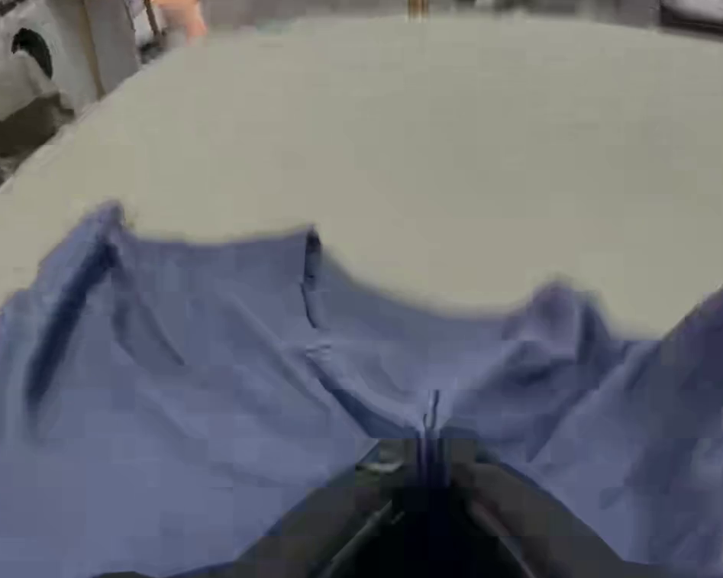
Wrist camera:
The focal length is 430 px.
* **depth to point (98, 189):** 425 mm.
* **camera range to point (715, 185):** 270 mm.
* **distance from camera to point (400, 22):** 693 mm.
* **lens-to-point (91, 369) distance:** 221 mm.
